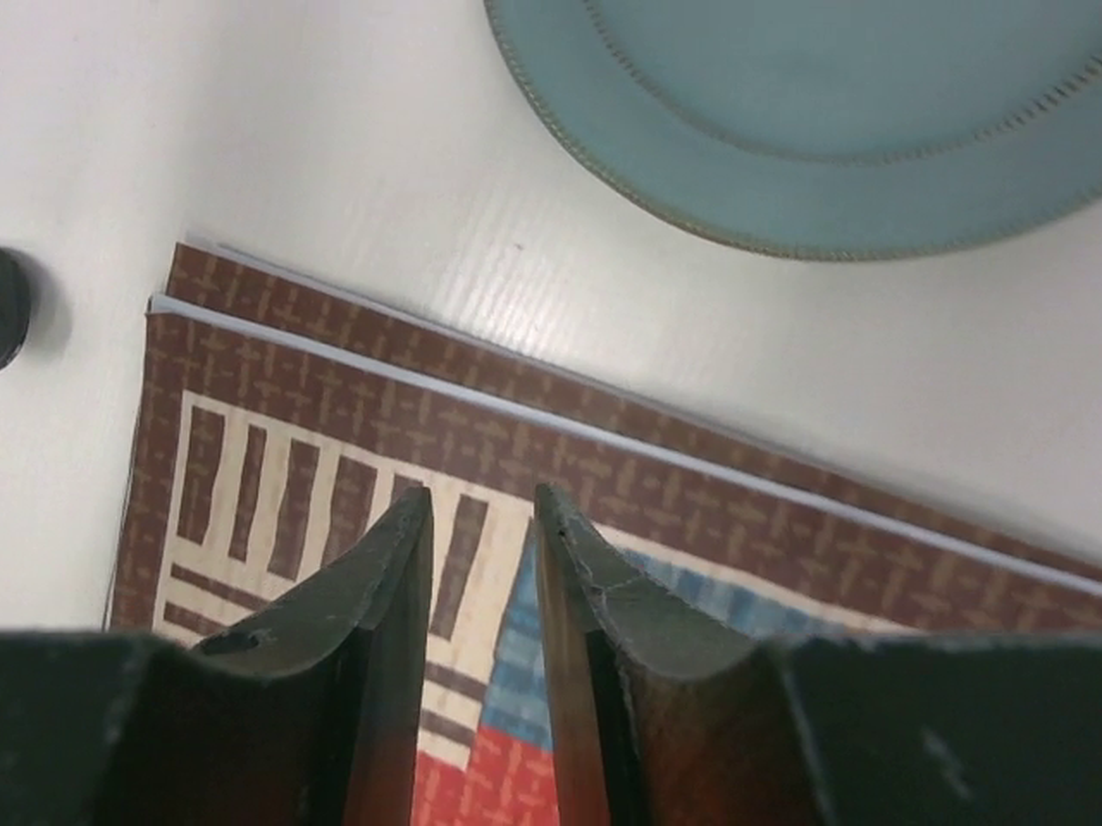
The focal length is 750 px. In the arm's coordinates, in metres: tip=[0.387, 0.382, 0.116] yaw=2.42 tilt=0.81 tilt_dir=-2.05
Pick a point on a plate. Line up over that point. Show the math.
Plate: pixel (834, 129)
Going straight down, the gripper lands at: (561, 435)
Gap right in the image ≈ 0.078 m
Gap up in the image ≈ 0.091 m
Image right, in the arm's axes = (cos(yaw), sin(yaw)) = (cos(2.42), sin(2.42)) = (-0.751, 0.661)
Image up, in the arm's axes = (-sin(yaw), cos(yaw)) = (-0.661, -0.751)
Move = gap right × image right + gap up × image up = 0.078 × (-0.751, 0.661) + 0.091 × (-0.661, -0.751) = (-0.119, -0.017) m
New position = tip + move = (0.387, 0.382) + (-0.119, -0.017) = (0.268, 0.365) m
Length of the move = √((-0.119)² + (-0.017)²) = 0.120 m
Lined up before the move (within 0.02 m)? 0.120 ≥ 0.02, so no
